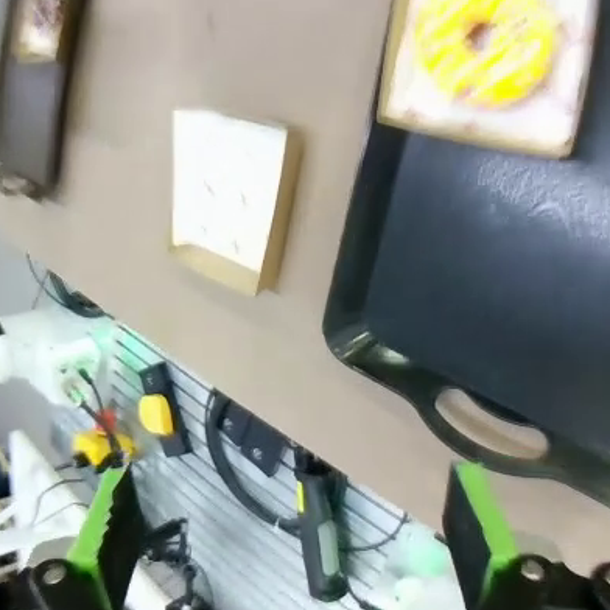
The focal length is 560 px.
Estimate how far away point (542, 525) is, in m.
0.36
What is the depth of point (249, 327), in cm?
52.2
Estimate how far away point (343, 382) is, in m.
0.46
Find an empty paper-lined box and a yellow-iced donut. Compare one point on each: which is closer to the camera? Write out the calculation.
Empty paper-lined box: pixel (232, 193), depth ≈ 49.5 cm
Yellow-iced donut: pixel (489, 31), depth ≈ 29.1 cm
Depths: 29.1 < 49.5
Closer: yellow-iced donut
